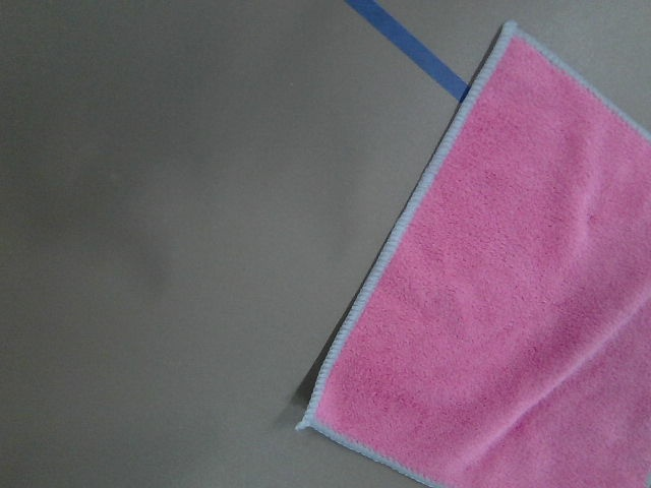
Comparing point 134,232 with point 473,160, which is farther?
point 473,160

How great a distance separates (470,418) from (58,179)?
0.822 feet

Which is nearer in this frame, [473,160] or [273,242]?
[273,242]

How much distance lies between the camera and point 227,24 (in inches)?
8.77

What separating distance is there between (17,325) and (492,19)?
11.14 inches

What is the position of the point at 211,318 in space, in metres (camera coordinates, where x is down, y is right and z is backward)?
(0.036, -0.057, -0.236)

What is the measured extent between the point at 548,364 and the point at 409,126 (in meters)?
0.164

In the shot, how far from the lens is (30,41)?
0.671ft

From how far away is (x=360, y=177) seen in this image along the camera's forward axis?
0.246 meters

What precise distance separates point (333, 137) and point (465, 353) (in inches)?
5.60

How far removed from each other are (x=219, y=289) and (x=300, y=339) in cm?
5.0

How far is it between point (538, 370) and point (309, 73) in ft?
0.702

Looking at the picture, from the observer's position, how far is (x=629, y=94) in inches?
10.99

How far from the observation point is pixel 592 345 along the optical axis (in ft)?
0.946

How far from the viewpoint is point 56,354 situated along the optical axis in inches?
8.69

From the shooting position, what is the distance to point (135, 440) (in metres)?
0.233

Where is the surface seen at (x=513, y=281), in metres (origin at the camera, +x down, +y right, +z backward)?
(0.020, 0.108, -0.272)

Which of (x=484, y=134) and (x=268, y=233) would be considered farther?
(x=484, y=134)

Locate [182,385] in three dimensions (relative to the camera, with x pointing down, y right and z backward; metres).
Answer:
(0.070, -0.071, -0.236)

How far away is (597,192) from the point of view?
28.0 cm

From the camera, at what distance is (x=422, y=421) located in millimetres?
268
